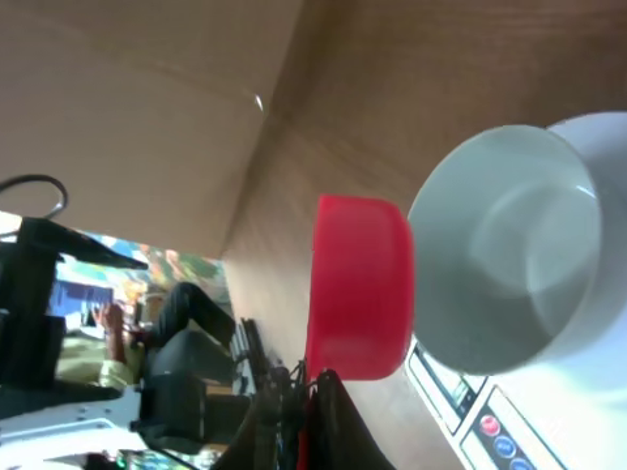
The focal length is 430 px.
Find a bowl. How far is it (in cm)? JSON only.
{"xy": [525, 236], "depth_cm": 23.0}
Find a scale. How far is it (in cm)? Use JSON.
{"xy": [597, 409], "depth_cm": 19.5}
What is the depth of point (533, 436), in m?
0.22
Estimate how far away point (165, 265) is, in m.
2.63
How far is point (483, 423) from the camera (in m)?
0.26
